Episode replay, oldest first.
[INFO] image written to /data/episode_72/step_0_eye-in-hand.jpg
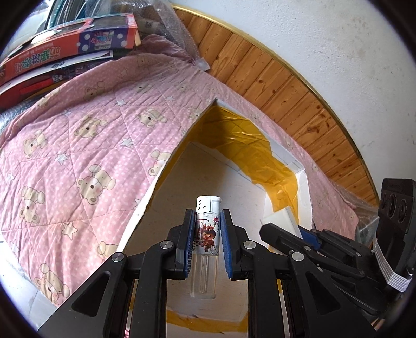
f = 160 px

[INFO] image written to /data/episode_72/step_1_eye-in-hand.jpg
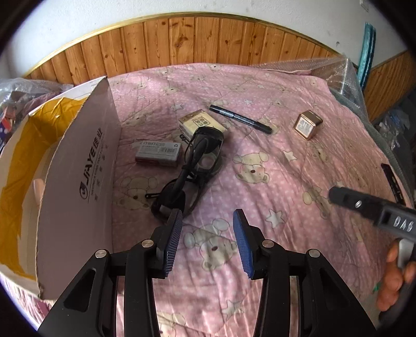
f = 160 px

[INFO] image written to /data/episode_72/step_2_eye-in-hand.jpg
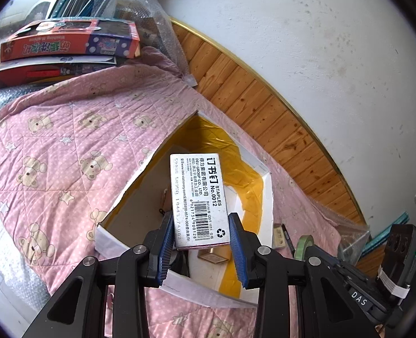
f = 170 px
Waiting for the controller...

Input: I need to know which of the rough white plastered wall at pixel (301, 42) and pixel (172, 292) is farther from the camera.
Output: the rough white plastered wall at pixel (301, 42)
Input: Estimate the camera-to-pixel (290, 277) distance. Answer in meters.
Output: 0.062 meters
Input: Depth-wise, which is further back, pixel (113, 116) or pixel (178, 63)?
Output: pixel (178, 63)
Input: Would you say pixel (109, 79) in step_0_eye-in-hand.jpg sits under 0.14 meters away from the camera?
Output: no
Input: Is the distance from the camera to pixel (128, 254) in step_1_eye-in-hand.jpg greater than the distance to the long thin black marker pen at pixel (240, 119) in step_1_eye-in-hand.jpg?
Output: no
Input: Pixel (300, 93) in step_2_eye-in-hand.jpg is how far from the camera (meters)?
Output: 0.597 meters
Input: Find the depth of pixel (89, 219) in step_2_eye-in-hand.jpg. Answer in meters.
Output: 0.218 meters
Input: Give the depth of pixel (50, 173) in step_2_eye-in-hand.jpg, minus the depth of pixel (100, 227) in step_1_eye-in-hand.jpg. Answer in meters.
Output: 0.061 meters
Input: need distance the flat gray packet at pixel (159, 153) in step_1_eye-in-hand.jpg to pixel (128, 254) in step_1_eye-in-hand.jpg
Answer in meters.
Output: 0.186 meters
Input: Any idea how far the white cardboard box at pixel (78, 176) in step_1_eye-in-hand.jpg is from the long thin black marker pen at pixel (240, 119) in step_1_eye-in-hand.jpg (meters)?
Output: 0.288 meters
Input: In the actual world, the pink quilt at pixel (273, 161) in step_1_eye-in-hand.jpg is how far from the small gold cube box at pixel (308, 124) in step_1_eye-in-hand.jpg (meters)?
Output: 0.140 meters
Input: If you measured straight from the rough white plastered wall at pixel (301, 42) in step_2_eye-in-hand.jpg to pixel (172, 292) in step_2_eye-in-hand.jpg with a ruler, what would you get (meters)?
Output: 0.855 meters
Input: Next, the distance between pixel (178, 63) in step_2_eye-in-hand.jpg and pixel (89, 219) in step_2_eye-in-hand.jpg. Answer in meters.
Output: 0.699 meters
